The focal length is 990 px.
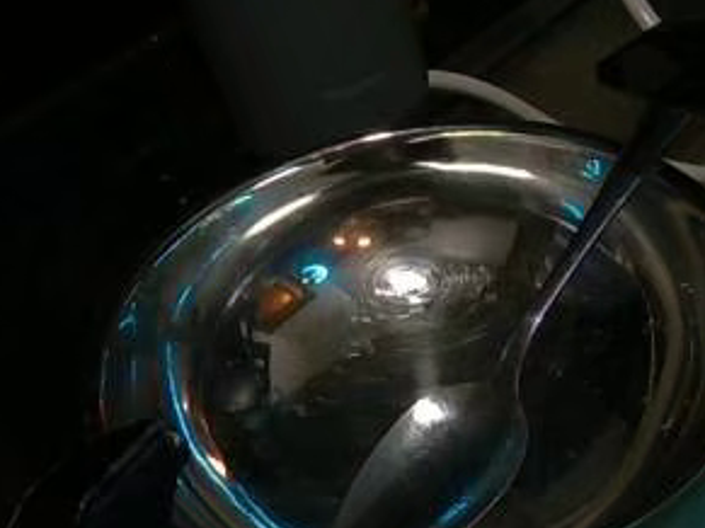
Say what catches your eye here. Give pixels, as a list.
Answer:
- spoon (449, 449)

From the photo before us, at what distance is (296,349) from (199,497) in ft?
0.197

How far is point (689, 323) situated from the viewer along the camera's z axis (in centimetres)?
25.1

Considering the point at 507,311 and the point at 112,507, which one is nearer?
the point at 112,507

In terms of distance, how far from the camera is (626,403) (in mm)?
253

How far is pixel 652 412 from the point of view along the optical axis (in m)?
0.246

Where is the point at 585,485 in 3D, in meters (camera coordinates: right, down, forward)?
(0.059, 0.056, 0.243)

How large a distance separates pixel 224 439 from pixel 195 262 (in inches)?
2.14

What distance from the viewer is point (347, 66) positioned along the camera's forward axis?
499mm

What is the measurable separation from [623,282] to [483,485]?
0.070 meters

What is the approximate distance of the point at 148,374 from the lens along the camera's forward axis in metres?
0.264

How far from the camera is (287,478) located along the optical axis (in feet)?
0.852

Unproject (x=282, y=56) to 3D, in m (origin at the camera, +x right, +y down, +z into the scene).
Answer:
(-0.035, -0.103, 0.497)

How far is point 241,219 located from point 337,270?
0.032 m

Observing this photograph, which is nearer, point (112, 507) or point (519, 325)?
point (112, 507)

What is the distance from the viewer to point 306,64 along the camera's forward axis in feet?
1.629

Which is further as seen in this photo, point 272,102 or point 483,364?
point 272,102

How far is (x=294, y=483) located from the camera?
10.18 inches
